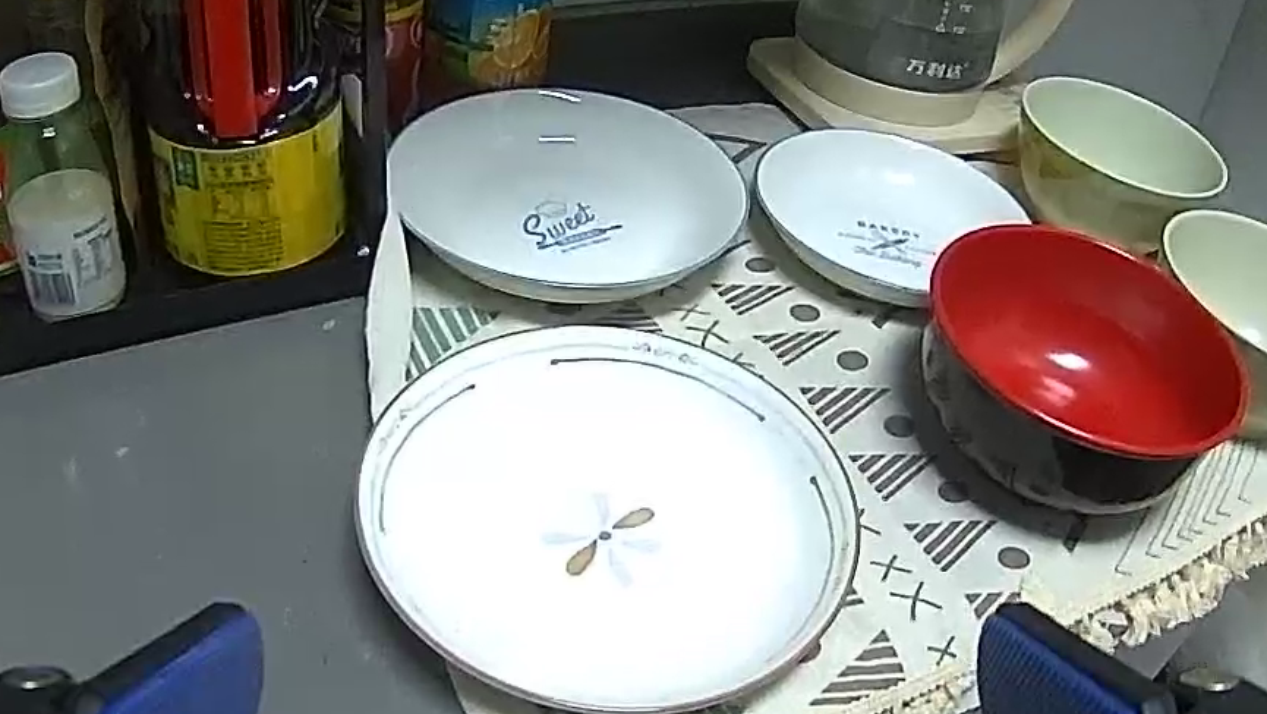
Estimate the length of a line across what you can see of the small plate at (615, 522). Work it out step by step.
True size: about 19.7 cm
Edge pixels: (364, 460), (849, 582)
Size in pixels = sqrt((849 - 364)^2 + (582 - 460)^2) = 500 px
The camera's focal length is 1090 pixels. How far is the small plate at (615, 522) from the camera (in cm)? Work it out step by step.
Depth = focal length * true size / size in pixels = 1090 * 19.7 / 500 = 42.9 cm
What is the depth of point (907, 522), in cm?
47.5
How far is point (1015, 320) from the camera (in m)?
0.54
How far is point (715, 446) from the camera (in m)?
0.48
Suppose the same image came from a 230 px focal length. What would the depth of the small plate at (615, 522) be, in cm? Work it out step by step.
Depth = focal length * true size / size in pixels = 230 * 19.7 / 500 = 9.1 cm
